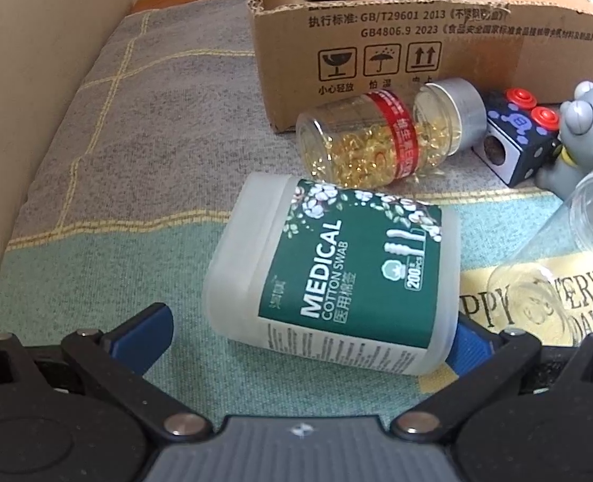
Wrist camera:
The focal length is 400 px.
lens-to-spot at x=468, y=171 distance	20 centimeters.
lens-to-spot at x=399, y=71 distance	20 centimeters.
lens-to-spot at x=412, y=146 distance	17 centimeters.
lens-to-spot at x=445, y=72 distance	20 centimeters.
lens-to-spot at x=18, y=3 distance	19 centimeters.
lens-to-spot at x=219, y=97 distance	24 centimeters.
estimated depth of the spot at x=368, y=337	12 centimeters.
